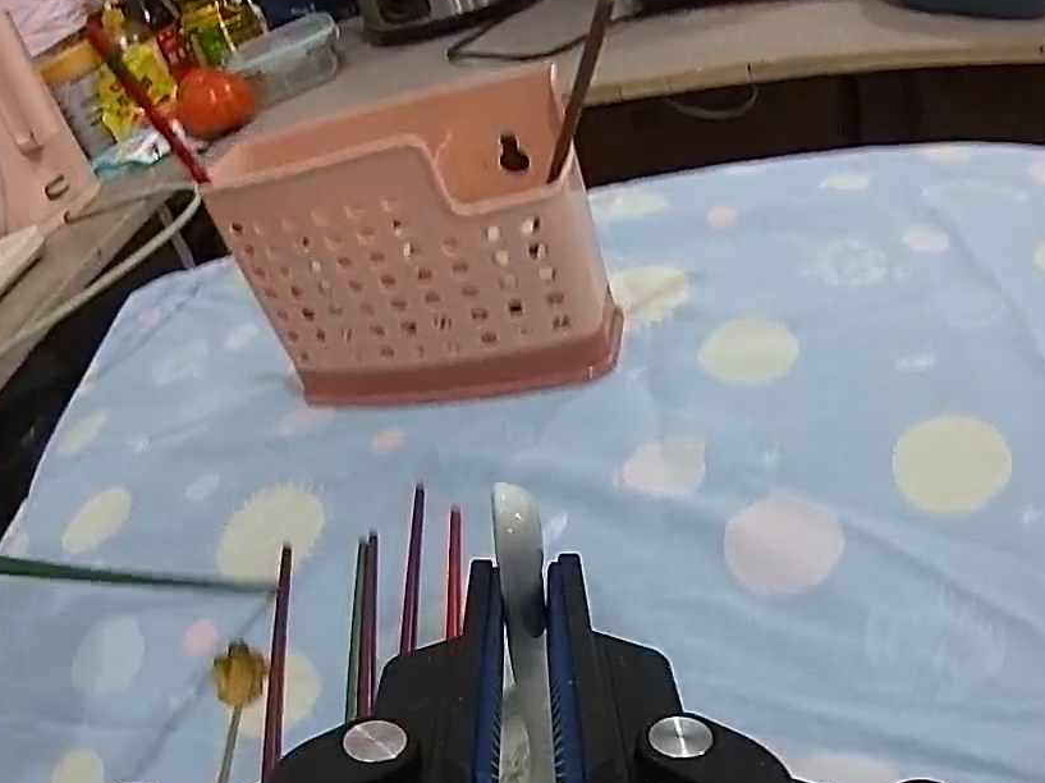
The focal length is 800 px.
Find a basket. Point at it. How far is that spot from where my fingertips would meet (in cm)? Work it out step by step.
Where the fingertips would meet: pixel (533, 609), depth: about 12.9 cm
Basket: pixel (409, 266), depth: about 37.5 cm
Ahead = object depth - fingertip depth = 37.5 - 12.9 = 24.6 cm
Right of the fingertips: about -5.7 cm
Down from the fingertips: about -9.6 cm
Distance = sqrt(ahead^2 + right^2 + down^2) = sqrt(24.6^2 + (-5.7)^2 + (-9.6)^2) = 27.0 cm
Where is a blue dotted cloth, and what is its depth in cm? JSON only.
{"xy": [921, 480], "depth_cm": 29.5}
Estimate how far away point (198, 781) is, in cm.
27.6
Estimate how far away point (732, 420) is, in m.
0.35
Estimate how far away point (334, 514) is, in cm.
37.8
